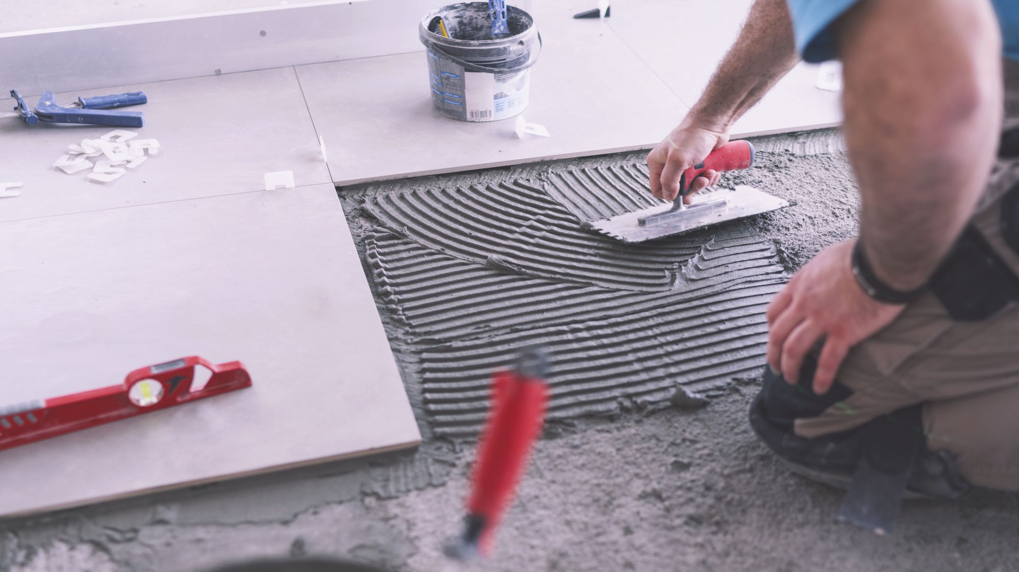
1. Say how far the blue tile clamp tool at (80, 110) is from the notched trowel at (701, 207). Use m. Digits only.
1.02
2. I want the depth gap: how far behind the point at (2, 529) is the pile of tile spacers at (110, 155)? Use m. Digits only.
0.57
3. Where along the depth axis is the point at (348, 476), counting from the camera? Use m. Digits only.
1.38
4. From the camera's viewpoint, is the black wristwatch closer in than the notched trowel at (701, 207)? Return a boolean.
True
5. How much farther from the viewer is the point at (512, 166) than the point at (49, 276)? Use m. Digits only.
0.31
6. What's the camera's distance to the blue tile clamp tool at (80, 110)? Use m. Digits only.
1.97
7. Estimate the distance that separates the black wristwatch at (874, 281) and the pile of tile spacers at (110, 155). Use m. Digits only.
1.25
